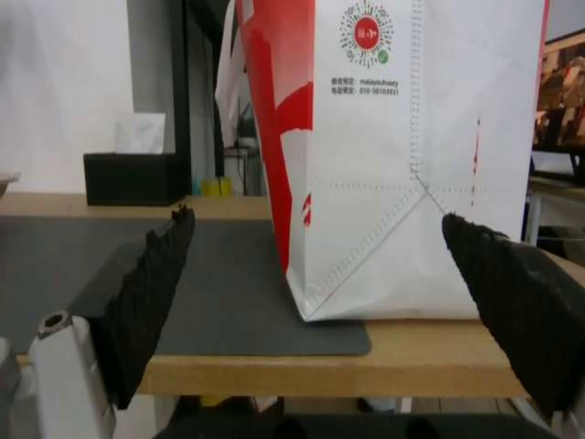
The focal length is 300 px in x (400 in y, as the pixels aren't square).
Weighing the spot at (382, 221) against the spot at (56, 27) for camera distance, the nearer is the spot at (382, 221).
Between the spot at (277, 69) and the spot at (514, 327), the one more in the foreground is the spot at (514, 327).
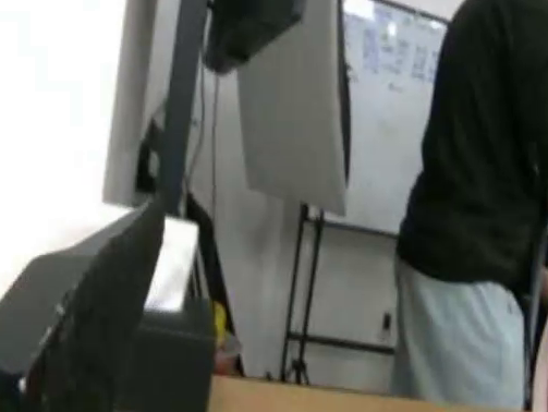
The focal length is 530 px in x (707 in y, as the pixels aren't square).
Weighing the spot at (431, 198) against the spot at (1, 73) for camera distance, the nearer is the spot at (1, 73).
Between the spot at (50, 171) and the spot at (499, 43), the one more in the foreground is the spot at (50, 171).
